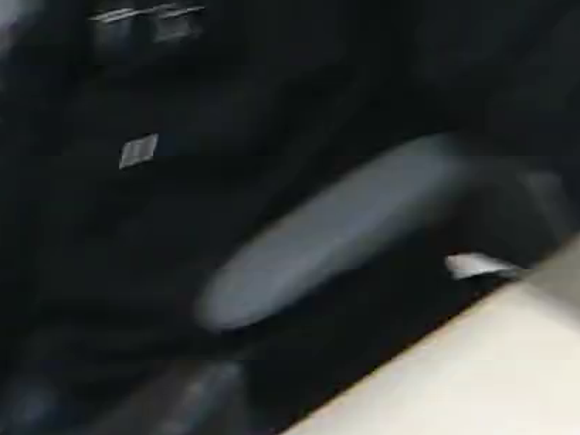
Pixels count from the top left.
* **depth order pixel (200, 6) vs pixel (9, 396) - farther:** Pixel (9, 396)
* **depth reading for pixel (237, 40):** 86.2 cm
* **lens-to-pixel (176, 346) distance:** 90.4 cm
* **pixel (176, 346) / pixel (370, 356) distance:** 13.8 cm
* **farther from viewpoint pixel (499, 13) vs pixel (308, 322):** Pixel (308, 322)
